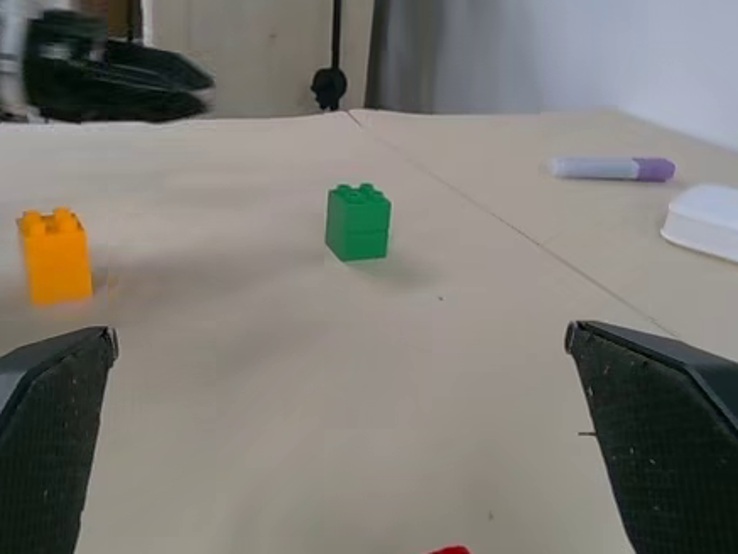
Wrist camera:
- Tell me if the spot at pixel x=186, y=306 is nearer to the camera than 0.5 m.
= Yes.
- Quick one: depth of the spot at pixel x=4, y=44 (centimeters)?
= 32.8
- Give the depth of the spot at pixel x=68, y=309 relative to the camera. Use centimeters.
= 33.4
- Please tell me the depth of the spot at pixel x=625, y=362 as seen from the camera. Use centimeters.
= 9.1
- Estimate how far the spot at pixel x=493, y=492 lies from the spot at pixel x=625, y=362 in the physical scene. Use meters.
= 0.166
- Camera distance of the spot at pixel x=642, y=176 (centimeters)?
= 62.9
